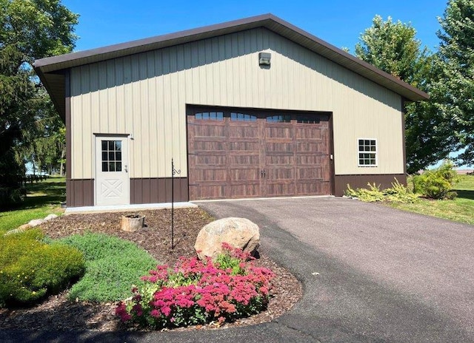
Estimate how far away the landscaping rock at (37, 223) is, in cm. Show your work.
Edges: (28, 224), (43, 220)
Real size ≈ 35.2 cm
Size in the image = √((43 − 28)² + (224 − 220)²) = 16 px
Focal length ≈ 350 px
Distance = focal length × real size / size in the image = 350 × 35.2 / 16 = 770.0 cm
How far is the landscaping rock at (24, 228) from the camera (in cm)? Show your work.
Edges: (16, 230), (30, 225)
Real size ≈ 29.9 cm
Size in the image = √((30 − 16)² + (230 − 225)²) = 15 px
Distance = focal length × real size / size in the image = 350 × 29.9 / 15 = 697.7 cm
